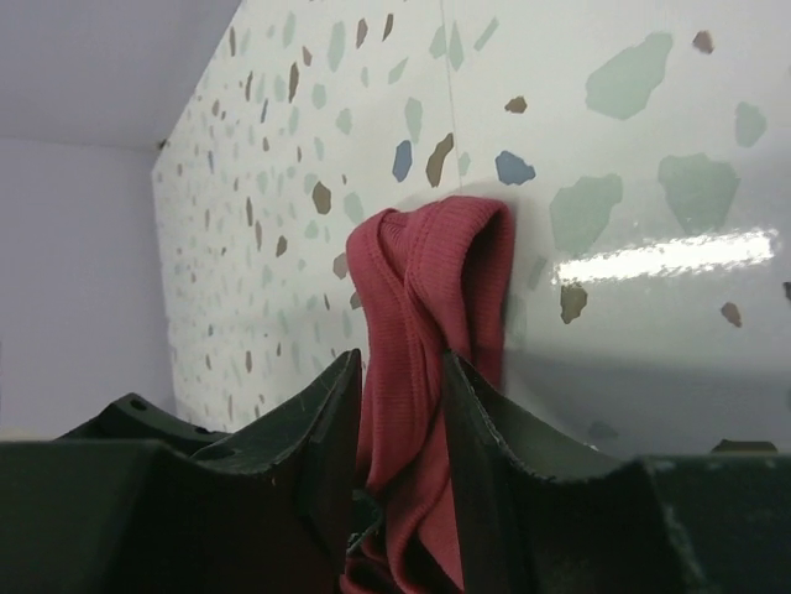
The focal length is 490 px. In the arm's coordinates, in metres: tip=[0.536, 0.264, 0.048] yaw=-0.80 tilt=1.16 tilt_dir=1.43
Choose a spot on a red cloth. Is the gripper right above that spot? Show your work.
Red cloth: at (429, 269)
Going straight down, the gripper lands at: (436, 358)
Offset right in the picture ≈ 0.007 m
Offset up in the picture ≈ 0.028 m
Picture right, in the arm's axes = (cos(yaw), sin(yaw)) = (cos(-0.80), sin(-0.80)) = (0.697, -0.717)
Picture up, in the arm's axes = (-sin(yaw), cos(yaw)) = (0.717, 0.697)
Move = offset right × picture right + offset up × picture up = 0.007 × (0.697, -0.717) + 0.028 × (0.717, 0.697) = (0.025, 0.014) m
Goal = tip + move = (0.536, 0.264) + (0.025, 0.014) = (0.561, 0.278) m
Distance to move = √(0.025² + 0.014²) = 0.029 m
Lined up (within 0.02 m)? 0.029 ≥ 0.02, so no
